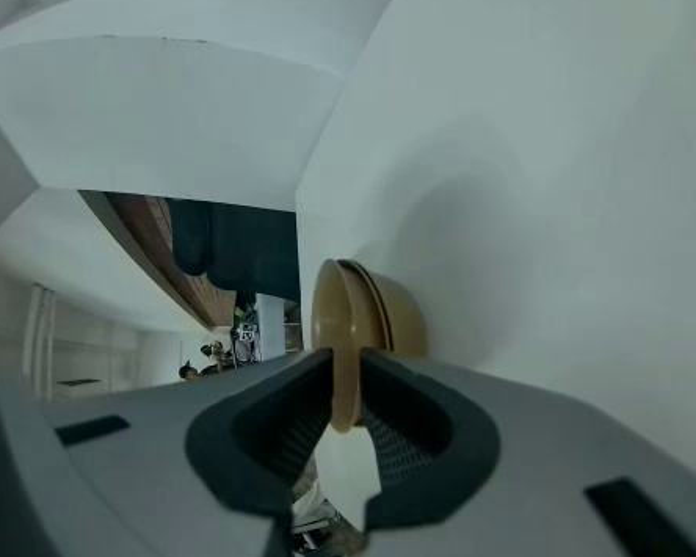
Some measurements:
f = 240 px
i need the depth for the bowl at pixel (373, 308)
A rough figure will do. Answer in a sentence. I'd say 141 mm.
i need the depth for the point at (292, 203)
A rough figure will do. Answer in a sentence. I'd say 589 mm.
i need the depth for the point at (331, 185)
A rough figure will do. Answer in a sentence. I'd say 324 mm.
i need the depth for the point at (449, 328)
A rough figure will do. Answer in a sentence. I'd say 148 mm.
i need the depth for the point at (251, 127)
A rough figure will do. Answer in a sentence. I'd say 338 mm.
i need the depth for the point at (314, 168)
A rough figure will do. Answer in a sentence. I'd say 400 mm.
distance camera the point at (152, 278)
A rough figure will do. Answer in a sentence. It's about 1252 mm away.
